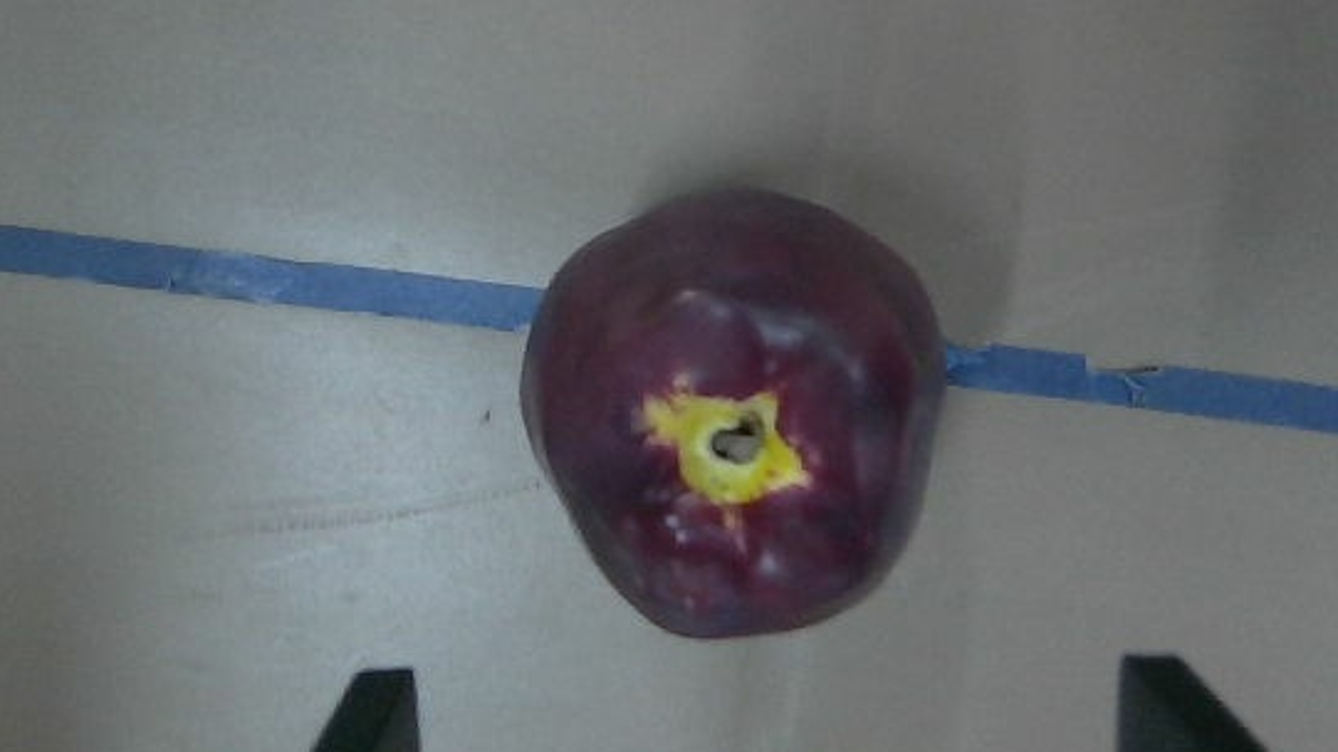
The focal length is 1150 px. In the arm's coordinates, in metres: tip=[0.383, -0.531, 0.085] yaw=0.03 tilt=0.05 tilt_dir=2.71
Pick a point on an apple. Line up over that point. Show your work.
Apple: at (735, 409)
Where the gripper would land: (756, 633)
Offset right in the image ≈ -0.003 m
Offset up in the image ≈ 0.036 m
Image right, in the arm's axes = (cos(yaw), sin(yaw)) = (cos(0.03), sin(0.03)) = (1.000, 0.030)
Image up, in the arm's axes = (-sin(yaw), cos(yaw)) = (-0.030, 1.000)
Move = offset right × image right + offset up × image up = -0.003 × (1.000, 0.030) + 0.036 × (-0.030, 1.000) = (-0.004, 0.036) m
Goal = tip + move = (0.383, -0.531) + (-0.004, 0.036) = (0.379, -0.495) m
Distance to move = √((-0.004)² + 0.036²) = 0.036 m
Lined up before moving (within 0.02 m)? 0.036 ≥ 0.02, so no
